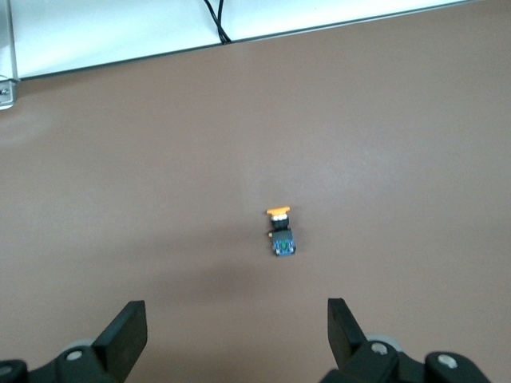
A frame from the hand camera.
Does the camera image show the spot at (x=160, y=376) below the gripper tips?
Yes.
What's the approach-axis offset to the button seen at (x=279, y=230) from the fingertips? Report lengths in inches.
Approx. 13.4 inches.
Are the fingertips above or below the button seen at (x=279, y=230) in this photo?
Below.
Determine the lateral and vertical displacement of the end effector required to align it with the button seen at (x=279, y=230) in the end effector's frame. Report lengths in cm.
5.1 centimetres right; 4.2 centimetres down.
